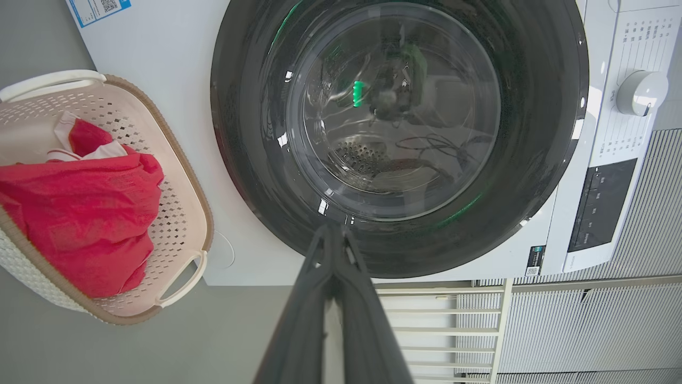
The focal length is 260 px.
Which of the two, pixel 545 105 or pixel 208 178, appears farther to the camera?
pixel 208 178

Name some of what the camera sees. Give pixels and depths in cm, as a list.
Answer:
- steel drum (362, 155): 38.5 cm

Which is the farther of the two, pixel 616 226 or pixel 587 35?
pixel 616 226

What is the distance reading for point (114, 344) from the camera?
0.376m

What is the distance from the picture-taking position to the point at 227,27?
0.962 ft

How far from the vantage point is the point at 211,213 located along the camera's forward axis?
43.8cm

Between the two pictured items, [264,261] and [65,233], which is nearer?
[65,233]

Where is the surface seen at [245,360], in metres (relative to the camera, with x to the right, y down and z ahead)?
(-0.253, 0.470, 0.685)

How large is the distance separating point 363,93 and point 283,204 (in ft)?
0.636

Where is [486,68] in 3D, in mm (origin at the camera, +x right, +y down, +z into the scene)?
(172, -137, 298)

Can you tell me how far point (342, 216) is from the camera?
0.406 meters

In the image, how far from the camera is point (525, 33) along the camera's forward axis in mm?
263

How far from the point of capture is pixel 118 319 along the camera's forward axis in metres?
0.290

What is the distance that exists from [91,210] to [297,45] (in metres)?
0.307

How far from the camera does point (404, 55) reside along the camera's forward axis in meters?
0.323

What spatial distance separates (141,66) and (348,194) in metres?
0.351

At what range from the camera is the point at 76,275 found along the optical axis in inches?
11.18

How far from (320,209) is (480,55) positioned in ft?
0.949
